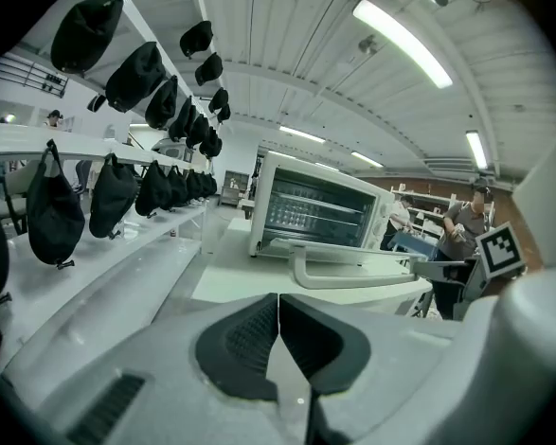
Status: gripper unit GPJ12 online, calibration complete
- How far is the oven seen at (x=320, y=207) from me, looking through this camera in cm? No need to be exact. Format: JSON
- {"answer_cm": 39}
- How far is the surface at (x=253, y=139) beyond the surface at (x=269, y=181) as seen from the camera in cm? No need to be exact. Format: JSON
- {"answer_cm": 385}
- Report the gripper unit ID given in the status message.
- GPJ12
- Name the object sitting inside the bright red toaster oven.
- The oven is white, not red; only racks or trays are visible inside
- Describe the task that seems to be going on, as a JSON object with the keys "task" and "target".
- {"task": "opening or closing the oven door", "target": "white toaster oven"}
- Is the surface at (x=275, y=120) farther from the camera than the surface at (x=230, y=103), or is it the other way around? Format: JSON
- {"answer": "surface at (x=275, y=120)"}
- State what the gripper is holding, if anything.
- Nothing; its jaws are empty
